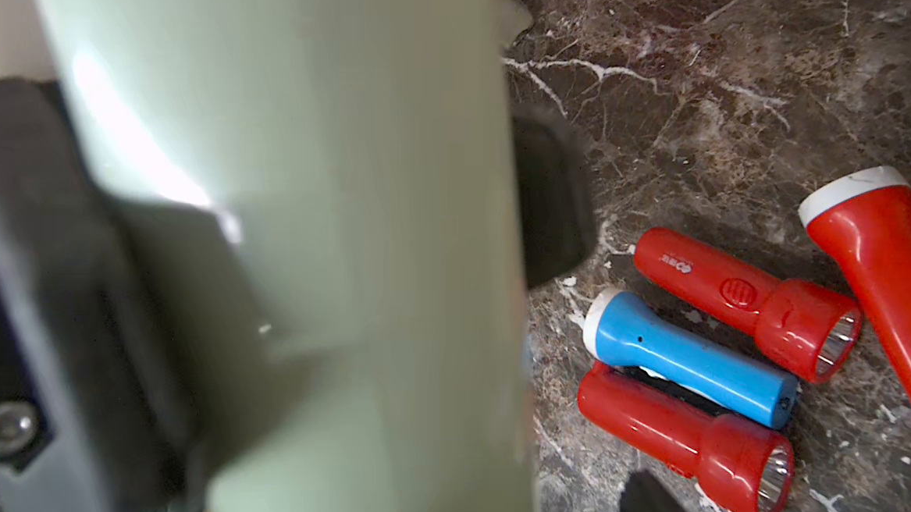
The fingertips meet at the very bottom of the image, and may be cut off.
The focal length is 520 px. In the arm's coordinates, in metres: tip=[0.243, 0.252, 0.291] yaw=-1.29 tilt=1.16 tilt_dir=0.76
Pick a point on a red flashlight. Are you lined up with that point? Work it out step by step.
Red flashlight: pixel (801, 321)
Where the gripper would land if it went straight down: (847, 508)
Error right in the picture ~ 0.013 m (measured parallel to the ground, though from here the point appears left of the landing spot)
Error up in the picture ~ 0.078 m
Picture right, in the arm's axes = (cos(yaw), sin(yaw)) = (cos(-1.29), sin(-1.29)) = (0.277, -0.961)
Picture up, in the arm's axes = (-sin(yaw), cos(yaw)) = (0.961, 0.277)
Move = error right * picture right + error up * picture up = 0.013 * (0.277, -0.961) + 0.078 * (0.961, 0.277) = (0.079, 0.009) m
New position = tip + move = (0.243, 0.252) + (0.079, 0.009) = (0.322, 0.261) m
Length of the move = sqrt(0.079**2 + 0.009**2) = 0.080 m
Lined up (within 0.02 m)? 0.080 >= 0.02, so no
